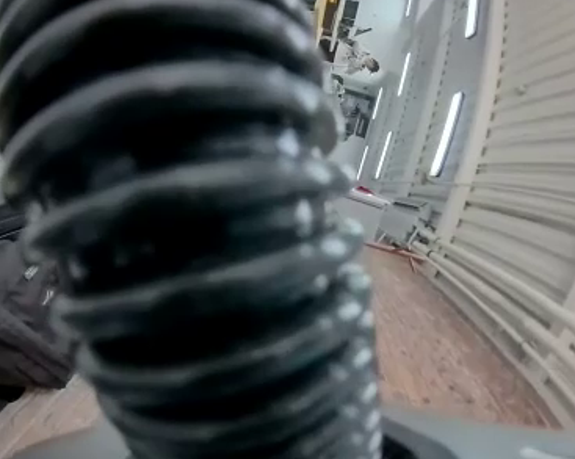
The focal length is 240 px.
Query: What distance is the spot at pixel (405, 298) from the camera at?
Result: About 1.57 m.
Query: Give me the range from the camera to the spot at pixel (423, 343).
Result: About 1.02 m.
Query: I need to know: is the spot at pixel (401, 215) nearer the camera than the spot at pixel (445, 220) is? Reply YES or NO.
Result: NO.
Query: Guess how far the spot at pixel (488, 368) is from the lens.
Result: About 0.90 m.
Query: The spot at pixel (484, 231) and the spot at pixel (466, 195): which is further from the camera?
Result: The spot at pixel (466, 195).
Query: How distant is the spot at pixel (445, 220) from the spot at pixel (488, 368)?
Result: About 2.14 m.
